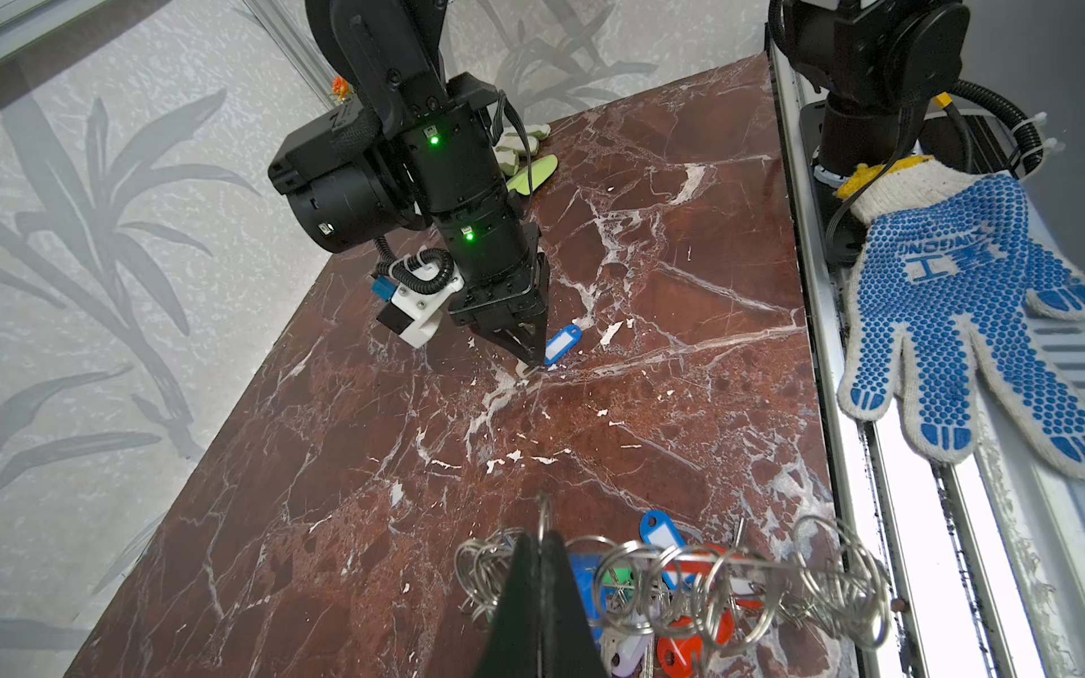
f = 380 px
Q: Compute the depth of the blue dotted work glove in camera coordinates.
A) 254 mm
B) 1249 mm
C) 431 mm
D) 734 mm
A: A
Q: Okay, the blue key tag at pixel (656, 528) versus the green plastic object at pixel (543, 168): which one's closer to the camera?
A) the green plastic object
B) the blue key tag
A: B
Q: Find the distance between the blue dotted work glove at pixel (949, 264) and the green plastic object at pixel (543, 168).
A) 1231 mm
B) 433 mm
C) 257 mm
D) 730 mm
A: B
